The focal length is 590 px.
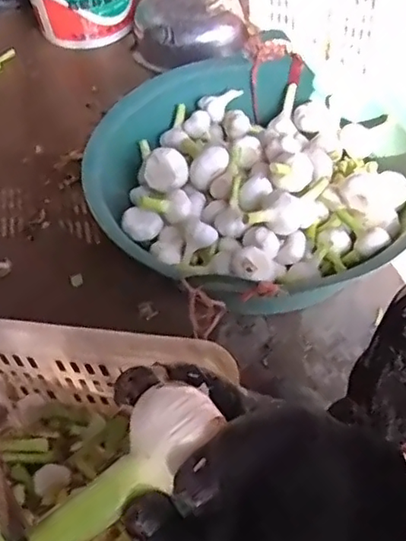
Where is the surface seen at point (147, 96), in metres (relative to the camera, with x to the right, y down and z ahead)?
(-0.099, -0.308, 1.035)

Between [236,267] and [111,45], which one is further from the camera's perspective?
[111,45]

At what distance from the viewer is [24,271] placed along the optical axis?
1.04m

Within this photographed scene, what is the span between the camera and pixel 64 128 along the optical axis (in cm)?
130.6

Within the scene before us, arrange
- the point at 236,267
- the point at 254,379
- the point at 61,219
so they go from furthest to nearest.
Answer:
the point at 61,219, the point at 254,379, the point at 236,267

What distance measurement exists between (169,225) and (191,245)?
78mm

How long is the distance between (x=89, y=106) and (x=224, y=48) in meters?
0.37

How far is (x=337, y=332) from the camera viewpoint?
36.68 inches

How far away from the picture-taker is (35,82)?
1.43m

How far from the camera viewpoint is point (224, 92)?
1.13 meters

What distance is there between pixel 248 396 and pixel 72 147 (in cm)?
105.3

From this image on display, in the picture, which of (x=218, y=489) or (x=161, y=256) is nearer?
(x=218, y=489)

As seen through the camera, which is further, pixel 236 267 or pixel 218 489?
pixel 236 267

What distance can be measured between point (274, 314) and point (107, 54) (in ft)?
3.03

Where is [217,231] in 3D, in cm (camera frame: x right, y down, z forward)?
(2.2, -5.9, 88.0)

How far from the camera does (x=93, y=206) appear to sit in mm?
893

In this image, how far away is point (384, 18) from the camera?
49.64 inches

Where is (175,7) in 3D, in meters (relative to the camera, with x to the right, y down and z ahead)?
(-0.068, -0.649, 1.425)

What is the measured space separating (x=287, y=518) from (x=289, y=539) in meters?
0.01

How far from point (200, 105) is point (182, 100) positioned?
0.125 ft

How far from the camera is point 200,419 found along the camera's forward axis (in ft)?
0.83

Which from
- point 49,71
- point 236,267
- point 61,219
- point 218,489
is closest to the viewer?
point 218,489

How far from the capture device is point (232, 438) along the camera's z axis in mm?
239
